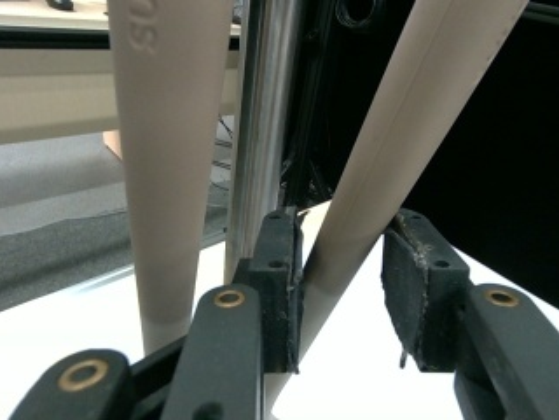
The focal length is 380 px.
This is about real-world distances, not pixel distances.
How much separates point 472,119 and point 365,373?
98.5 centimetres

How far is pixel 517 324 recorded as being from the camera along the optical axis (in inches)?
2.30

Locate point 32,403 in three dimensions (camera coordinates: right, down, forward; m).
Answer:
(-0.033, 0.026, 0.053)

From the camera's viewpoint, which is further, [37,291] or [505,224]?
[37,291]

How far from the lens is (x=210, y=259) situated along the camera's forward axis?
0.559 m

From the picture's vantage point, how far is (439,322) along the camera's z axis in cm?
7.5

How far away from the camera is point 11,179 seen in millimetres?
1801

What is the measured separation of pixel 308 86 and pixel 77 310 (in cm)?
121.8

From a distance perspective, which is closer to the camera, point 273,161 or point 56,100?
point 273,161

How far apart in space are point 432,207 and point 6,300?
1.418 metres

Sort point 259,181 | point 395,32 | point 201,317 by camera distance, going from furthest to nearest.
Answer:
point 395,32, point 259,181, point 201,317

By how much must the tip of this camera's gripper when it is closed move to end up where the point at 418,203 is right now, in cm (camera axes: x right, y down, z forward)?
(48.9, -3.0, 123.2)

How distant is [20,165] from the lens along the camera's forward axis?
191.1 cm

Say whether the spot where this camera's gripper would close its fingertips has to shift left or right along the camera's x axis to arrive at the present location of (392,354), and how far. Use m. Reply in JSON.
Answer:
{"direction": "right", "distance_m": 0.114}

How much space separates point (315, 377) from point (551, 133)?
0.983 metres

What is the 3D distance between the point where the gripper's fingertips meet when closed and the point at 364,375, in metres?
0.352

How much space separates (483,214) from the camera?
1166 millimetres

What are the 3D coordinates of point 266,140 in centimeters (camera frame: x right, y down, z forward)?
(-0.4, -2.3, 12.6)

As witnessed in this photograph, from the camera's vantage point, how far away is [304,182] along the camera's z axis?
1.659 meters

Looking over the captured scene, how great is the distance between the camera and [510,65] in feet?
3.316

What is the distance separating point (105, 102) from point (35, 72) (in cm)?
24.3

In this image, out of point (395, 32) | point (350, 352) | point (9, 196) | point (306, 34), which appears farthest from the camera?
point (9, 196)

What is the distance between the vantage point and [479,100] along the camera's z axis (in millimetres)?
1096

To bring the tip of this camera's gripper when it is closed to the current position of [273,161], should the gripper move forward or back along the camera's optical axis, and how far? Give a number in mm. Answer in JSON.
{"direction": "forward", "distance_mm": 20}

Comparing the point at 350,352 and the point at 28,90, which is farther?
the point at 28,90

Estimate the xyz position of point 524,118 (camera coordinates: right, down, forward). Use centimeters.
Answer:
(69.4, -26.0, 101.1)

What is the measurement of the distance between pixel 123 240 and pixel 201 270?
113.4 cm
